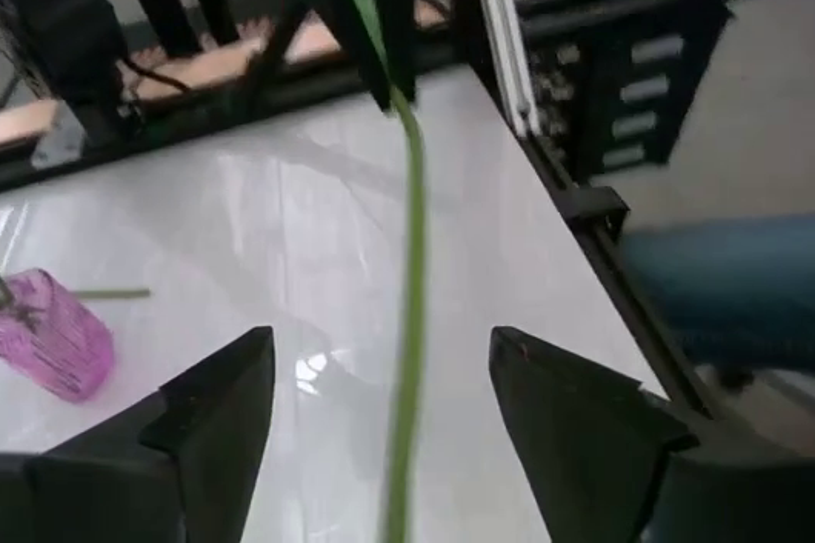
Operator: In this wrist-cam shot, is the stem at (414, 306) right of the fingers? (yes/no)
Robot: Yes
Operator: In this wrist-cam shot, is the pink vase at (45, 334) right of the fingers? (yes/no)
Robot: No
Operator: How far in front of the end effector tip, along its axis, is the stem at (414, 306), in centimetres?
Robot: 19.6cm
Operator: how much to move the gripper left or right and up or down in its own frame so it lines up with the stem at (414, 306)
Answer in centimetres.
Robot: 3.8cm to the right, 7.5cm down
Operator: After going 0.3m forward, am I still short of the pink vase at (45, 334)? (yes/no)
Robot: No
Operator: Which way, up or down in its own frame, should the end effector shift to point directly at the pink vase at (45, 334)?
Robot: Down
